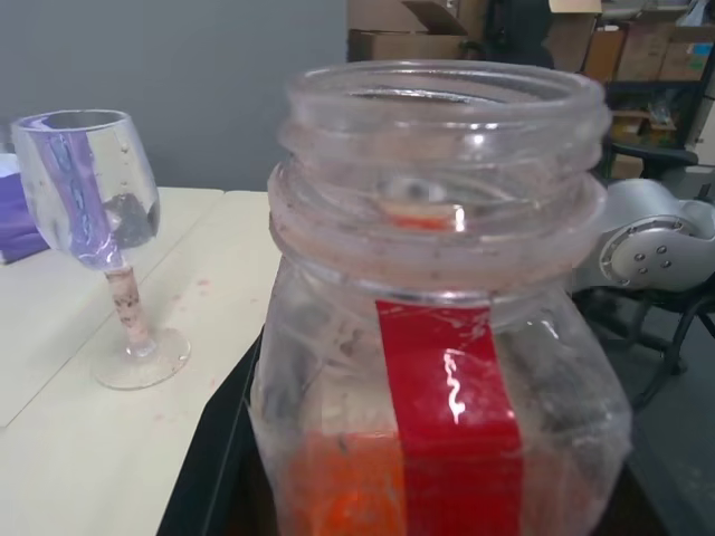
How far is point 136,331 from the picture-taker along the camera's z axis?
32.5cm

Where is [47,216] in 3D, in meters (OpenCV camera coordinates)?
(-0.172, -0.031, 0.242)

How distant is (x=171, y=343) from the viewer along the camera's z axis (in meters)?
0.354

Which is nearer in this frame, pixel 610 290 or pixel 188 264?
pixel 610 290

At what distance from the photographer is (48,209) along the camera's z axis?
0.239 meters

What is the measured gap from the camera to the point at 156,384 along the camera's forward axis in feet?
1.045

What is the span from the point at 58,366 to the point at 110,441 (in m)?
0.096

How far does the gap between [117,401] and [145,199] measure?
14.3 cm

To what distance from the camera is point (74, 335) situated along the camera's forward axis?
0.362 m

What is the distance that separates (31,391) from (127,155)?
189 millimetres

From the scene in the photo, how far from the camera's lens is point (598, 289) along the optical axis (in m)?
0.285

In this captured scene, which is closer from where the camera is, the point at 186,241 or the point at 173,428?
the point at 173,428

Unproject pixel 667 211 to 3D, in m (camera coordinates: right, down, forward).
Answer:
(0.177, -0.035, 0.250)

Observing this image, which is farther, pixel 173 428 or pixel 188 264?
pixel 188 264

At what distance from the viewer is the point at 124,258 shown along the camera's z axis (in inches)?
11.16

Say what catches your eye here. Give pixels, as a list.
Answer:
- bottle [447, 369]

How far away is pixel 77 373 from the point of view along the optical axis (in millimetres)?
325

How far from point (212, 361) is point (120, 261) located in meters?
0.103
